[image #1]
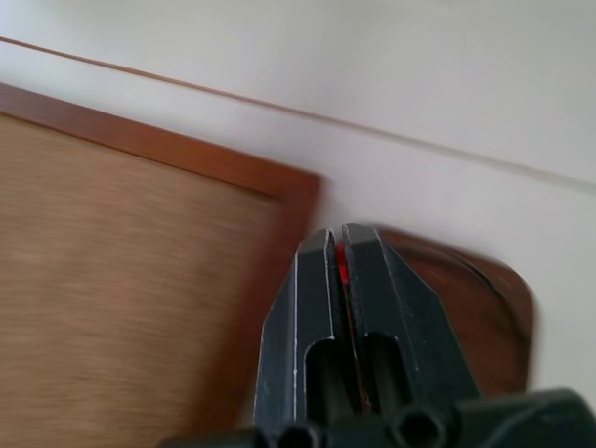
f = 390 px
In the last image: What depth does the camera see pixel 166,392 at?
Roughly 131mm from the viewpoint.
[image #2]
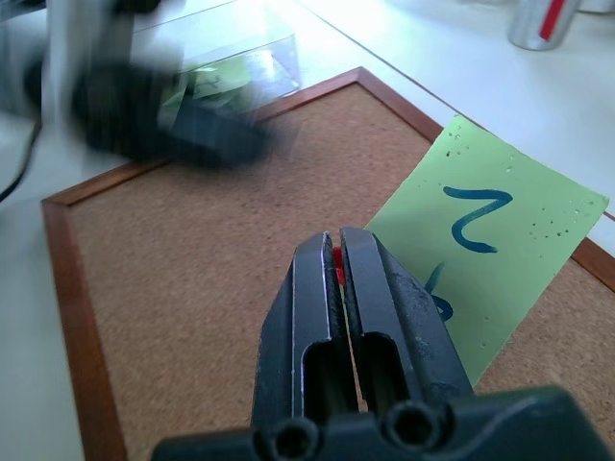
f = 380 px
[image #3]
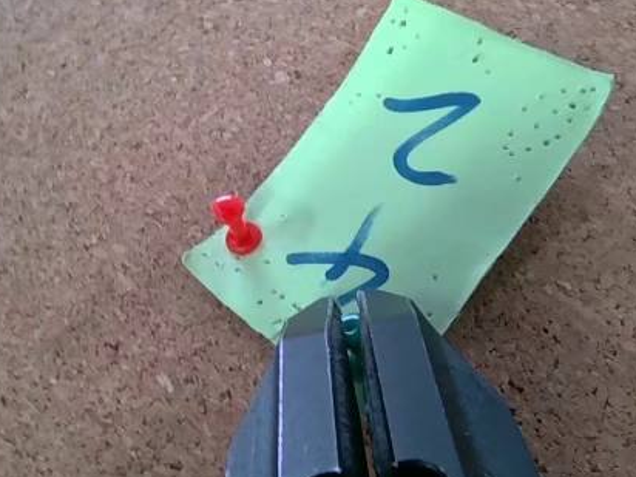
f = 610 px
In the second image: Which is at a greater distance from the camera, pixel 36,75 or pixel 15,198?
I'd go with pixel 15,198.
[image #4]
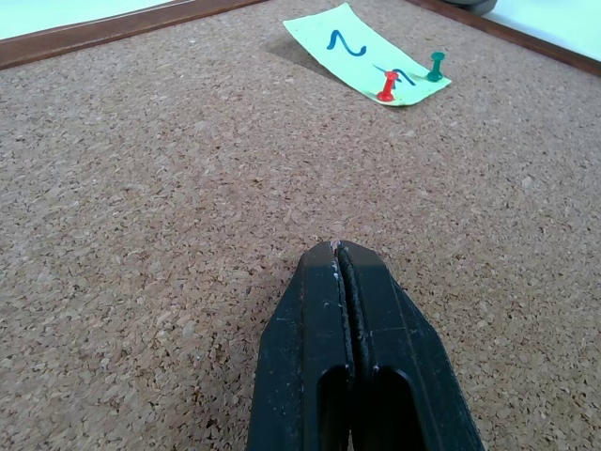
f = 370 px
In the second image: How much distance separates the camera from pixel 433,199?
Pixel 433,199 sits about 118mm away.
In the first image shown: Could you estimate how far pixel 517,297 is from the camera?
Around 156mm.
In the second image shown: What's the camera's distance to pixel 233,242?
246mm from the camera.
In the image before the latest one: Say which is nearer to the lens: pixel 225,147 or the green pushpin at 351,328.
The nearer one is the green pushpin at 351,328.
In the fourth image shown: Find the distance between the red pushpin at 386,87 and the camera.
Its depth is about 173mm.
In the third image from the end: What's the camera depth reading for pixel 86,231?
Maybe 261mm.
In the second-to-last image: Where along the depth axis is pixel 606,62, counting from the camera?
Close to 142mm.
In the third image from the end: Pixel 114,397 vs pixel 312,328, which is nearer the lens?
That would be pixel 312,328.
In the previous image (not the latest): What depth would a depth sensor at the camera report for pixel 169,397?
I'd estimate 115mm.
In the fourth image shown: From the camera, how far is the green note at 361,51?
192mm or so.
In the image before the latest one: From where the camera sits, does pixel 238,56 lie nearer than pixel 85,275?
no
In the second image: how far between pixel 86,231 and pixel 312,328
Around 248mm, point to point.
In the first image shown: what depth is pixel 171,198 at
Its depth is about 162mm.
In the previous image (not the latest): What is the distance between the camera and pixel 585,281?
Somewhere near 116mm.
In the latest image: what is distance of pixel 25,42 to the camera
I'd estimate 160mm.
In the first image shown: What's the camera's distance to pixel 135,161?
The depth is 170mm.
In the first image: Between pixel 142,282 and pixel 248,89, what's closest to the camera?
Pixel 142,282 sits closer.
